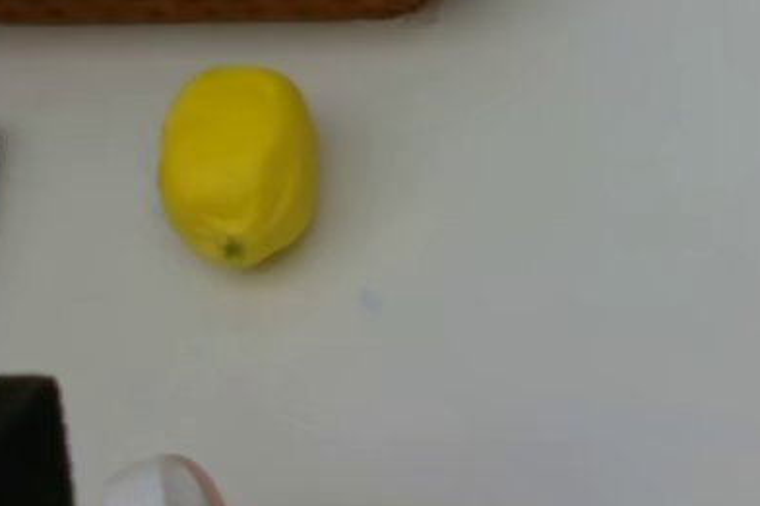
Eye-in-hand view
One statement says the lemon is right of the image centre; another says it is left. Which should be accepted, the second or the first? the second
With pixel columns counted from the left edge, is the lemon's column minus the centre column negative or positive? negative
